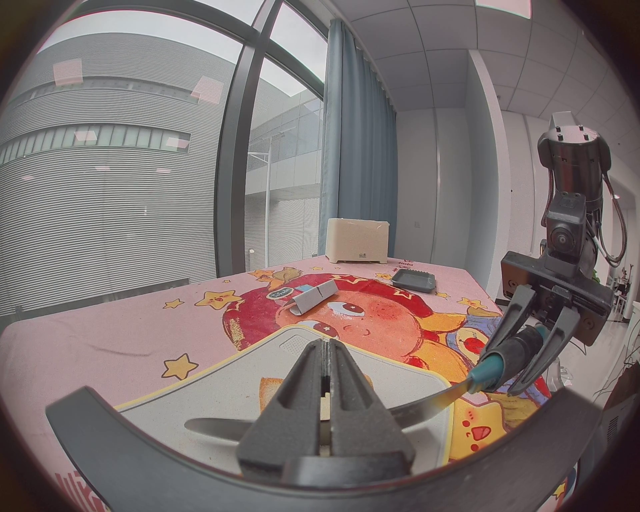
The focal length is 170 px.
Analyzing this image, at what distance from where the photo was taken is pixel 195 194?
639 millimetres

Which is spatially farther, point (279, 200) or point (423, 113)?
point (423, 113)

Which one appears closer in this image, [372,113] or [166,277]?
[166,277]

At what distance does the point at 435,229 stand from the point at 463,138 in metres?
1.516

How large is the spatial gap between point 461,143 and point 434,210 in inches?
45.47

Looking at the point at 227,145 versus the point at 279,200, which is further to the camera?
the point at 279,200

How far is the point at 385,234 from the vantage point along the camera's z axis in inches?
25.06

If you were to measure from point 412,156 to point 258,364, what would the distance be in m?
3.144

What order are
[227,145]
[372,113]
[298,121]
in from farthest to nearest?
[372,113] > [298,121] > [227,145]

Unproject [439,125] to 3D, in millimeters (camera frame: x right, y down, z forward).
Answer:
(1840, -2034, 1993)

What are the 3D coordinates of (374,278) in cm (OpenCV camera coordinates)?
(14.5, 6.3, 46.0)

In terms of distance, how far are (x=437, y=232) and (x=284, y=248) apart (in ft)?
7.811

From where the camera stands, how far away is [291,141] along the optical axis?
39.84 inches

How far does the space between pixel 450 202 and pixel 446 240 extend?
1.895 feet

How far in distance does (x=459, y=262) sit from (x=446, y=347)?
110.52 inches

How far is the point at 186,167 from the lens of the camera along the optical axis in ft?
1.896

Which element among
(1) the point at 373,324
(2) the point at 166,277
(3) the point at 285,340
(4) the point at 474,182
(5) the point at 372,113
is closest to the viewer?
(3) the point at 285,340

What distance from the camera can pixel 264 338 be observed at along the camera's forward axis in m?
0.188

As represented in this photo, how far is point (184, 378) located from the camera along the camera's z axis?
0.110 m

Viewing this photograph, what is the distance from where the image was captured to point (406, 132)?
7.532 feet

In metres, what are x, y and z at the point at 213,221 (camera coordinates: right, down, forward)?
(-0.508, -0.161, 0.732)

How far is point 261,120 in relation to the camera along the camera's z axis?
0.793 meters

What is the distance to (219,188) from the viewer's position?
0.698 metres
